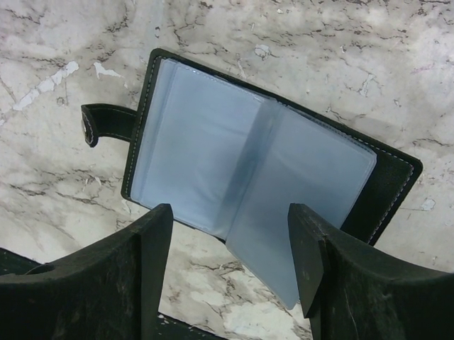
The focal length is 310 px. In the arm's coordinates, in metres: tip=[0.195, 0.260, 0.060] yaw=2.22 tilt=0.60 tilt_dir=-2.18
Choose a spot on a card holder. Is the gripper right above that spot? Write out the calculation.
Card holder: at (237, 155)
Going straight down, the gripper lands at: (245, 184)
Error right in the image ≈ -0.005 m
Error up in the image ≈ 0.017 m
Image right, in the arm's axes = (cos(yaw), sin(yaw)) = (cos(2.22), sin(2.22)) = (-0.605, 0.797)
Image up, in the arm's axes = (-sin(yaw), cos(yaw)) = (-0.797, -0.605)
Move = error right · image right + error up · image up = -0.005 · (-0.605, 0.797) + 0.017 · (-0.797, -0.605) = (-0.011, -0.014) m
Goal = tip + move = (0.195, 0.260) + (-0.011, -0.014) = (0.184, 0.246) m
Length of the move = √((-0.011)² + (-0.014)²) = 0.018 m
Lined up (within 0.02 m)? 0.018 < 0.02, so yes
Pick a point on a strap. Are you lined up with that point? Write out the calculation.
Strap: at (108, 120)
Going straight down, the gripper lands at: (245, 184)
Error right in the image ≈ -0.086 m
Error up in the image ≈ 0.037 m
Image right, in the arm's axes = (cos(yaw), sin(yaw)) = (cos(2.22), sin(2.22)) = (-0.605, 0.797)
Image up, in the arm's axes = (-sin(yaw), cos(yaw)) = (-0.797, -0.605)
Move = error right · image right + error up · image up = -0.086 · (-0.605, 0.797) + 0.037 · (-0.797, -0.605) = (0.023, -0.091) m
Goal = tip + move = (0.195, 0.260) + (0.023, -0.091) = (0.218, 0.169) m
Length of the move = √(0.023² + (-0.091)²) = 0.094 m
Lined up (within 0.02 m)? 0.094 ≥ 0.02, so no
